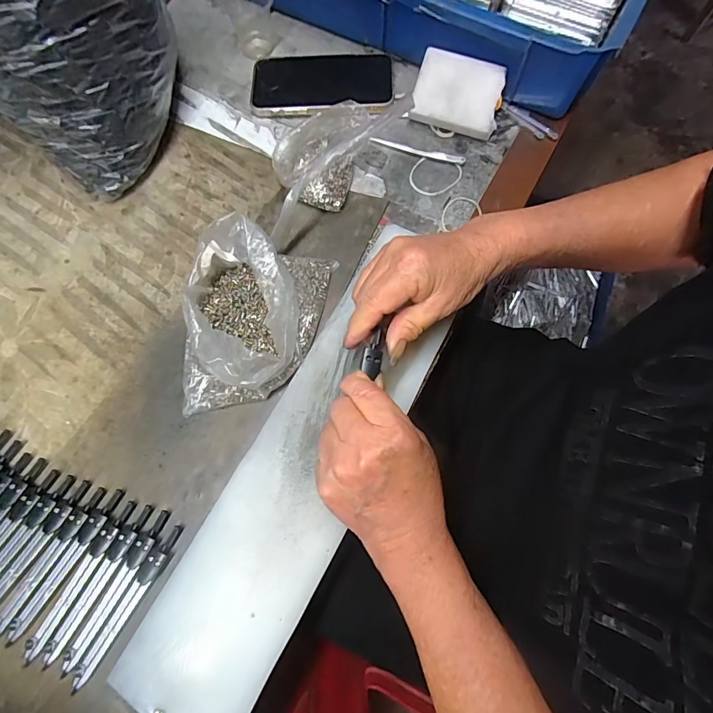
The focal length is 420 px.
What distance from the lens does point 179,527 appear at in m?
0.31

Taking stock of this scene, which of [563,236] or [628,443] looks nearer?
[628,443]

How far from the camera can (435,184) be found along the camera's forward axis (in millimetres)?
408

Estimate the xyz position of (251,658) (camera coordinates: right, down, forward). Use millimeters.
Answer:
(-69, 200, 279)

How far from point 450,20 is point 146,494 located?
47.8 cm

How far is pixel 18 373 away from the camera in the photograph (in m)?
0.35

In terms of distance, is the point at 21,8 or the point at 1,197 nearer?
the point at 21,8

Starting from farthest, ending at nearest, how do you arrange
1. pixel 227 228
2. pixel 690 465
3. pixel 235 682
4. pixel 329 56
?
pixel 329 56 → pixel 227 228 → pixel 235 682 → pixel 690 465

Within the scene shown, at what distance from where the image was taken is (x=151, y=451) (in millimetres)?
333

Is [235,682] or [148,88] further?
[148,88]

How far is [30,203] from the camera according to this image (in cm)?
39.9

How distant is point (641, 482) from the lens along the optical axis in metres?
0.20

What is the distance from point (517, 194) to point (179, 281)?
0.32m

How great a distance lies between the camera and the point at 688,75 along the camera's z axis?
1213mm

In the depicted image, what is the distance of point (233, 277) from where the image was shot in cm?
36.0

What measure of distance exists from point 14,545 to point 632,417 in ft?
1.34

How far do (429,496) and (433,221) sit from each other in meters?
0.26

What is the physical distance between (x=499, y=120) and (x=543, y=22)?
0.08 m

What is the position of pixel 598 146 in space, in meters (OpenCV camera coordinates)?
(0.673, -0.586, 1.175)

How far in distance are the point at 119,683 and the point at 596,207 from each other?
45.8 cm

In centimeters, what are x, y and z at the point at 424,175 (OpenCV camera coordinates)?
(6.6, -17.6, 41.0)

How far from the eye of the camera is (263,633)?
284 millimetres

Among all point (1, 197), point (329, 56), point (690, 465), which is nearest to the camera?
point (690, 465)
